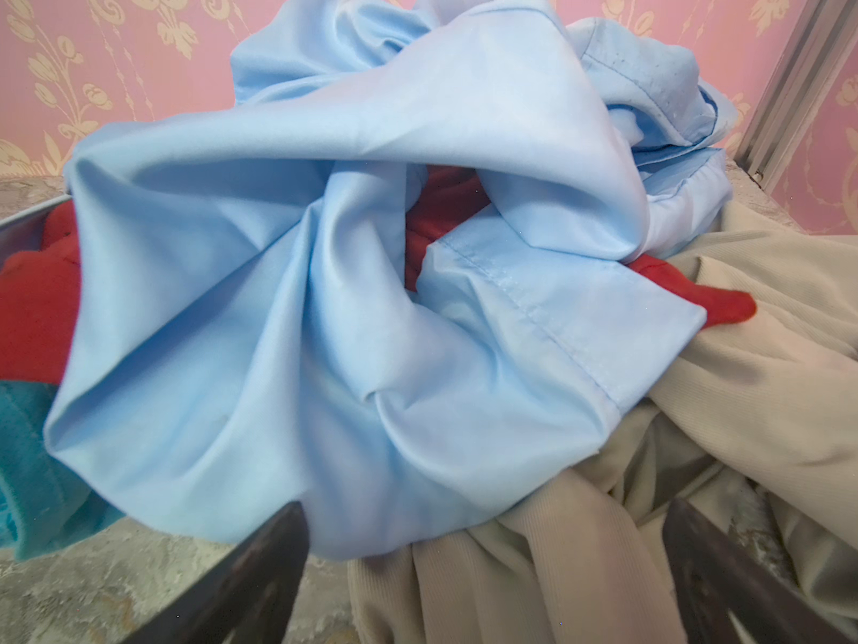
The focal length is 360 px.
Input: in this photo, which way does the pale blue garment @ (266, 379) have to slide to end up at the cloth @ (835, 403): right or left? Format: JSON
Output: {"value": "right"}
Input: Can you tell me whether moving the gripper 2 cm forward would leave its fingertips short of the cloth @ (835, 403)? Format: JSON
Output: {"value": true}
